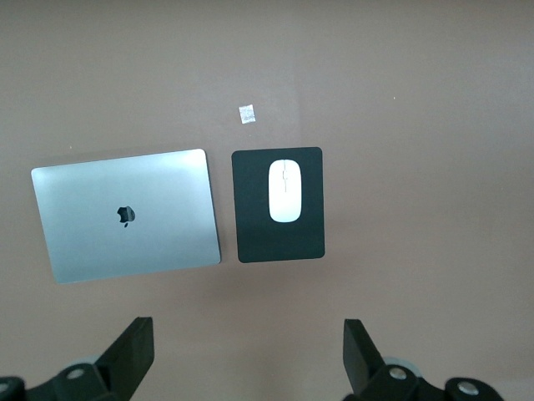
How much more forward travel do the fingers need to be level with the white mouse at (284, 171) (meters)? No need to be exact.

0.43 m

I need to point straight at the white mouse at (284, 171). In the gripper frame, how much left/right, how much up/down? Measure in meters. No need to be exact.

0.04 m right, then 0.08 m up

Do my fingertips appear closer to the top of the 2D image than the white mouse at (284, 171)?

no

